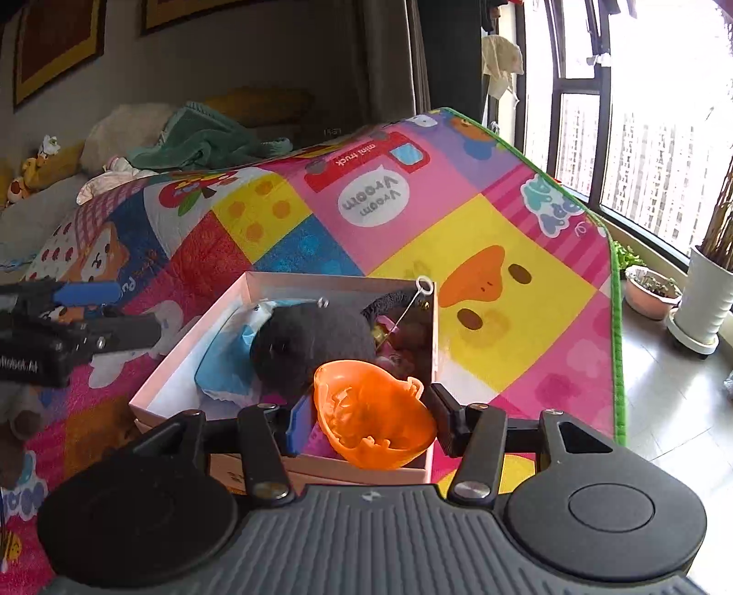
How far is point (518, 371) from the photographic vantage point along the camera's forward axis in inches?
11.74

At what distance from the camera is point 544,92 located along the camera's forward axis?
234.8cm

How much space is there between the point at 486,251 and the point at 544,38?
10.385 feet

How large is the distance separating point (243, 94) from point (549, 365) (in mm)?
1023

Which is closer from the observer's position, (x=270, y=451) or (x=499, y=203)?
(x=270, y=451)

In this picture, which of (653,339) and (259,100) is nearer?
(259,100)

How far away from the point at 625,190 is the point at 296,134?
2237mm

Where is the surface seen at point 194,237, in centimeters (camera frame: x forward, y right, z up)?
(40.5, -23.4, 9.4)

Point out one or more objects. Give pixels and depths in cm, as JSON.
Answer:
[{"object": "bright play mat", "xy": [481, 256], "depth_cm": 38.8}, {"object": "black plush toy", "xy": [316, 343], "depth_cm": 22.7}, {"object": "open cardboard box", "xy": [183, 366], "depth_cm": 24.2}, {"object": "orange plastic shell", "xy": [371, 421], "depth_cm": 13.0}]

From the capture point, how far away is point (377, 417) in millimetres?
131

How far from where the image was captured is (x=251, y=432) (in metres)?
0.079

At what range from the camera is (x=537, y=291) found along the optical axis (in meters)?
0.357

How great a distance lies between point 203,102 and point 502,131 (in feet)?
10.335

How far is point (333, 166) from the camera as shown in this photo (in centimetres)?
40.5

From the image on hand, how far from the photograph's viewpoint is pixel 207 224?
15.73 inches

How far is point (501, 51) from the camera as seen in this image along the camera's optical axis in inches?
38.76

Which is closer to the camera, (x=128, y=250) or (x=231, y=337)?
(x=231, y=337)

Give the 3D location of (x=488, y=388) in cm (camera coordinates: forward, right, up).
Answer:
(28.6, 10.4, -7.1)
